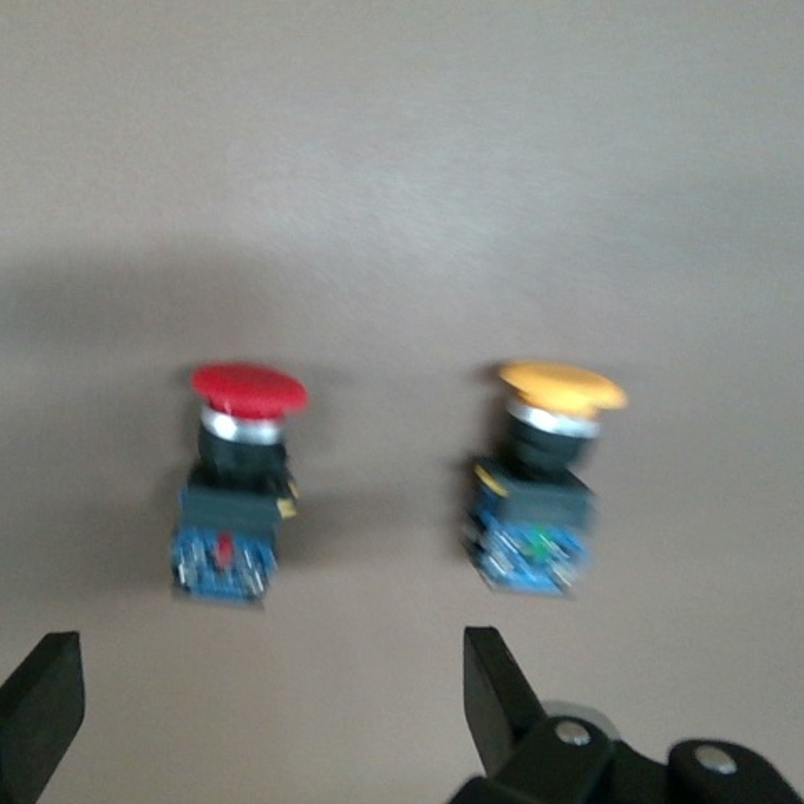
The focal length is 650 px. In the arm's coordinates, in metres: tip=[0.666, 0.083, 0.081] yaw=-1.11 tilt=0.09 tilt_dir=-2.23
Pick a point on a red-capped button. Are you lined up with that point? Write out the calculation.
Red-capped button: at (237, 486)
Going straight down, the gripper lands at: (274, 548)
Gap right in the image ≈ -0.012 m
Gap up in the image ≈ 0.021 m
Image right, in the arm's axes = (cos(yaw), sin(yaw)) = (cos(-1.11), sin(-1.11)) = (0.445, -0.896)
Image up, in the arm's axes = (-sin(yaw), cos(yaw)) = (0.896, 0.445)
Move = gap right * image right + gap up * image up = -0.012 * (0.445, -0.896) + 0.021 * (0.896, 0.445) = (0.013, 0.020) m
Goal = tip + move = (0.666, 0.083) + (0.013, 0.020) = (0.679, 0.103) m
Length of the move = sqrt(0.013^2 + 0.020^2) = 0.024 m
Lined up (within 0.02 m)? 0.024 >= 0.02, so no
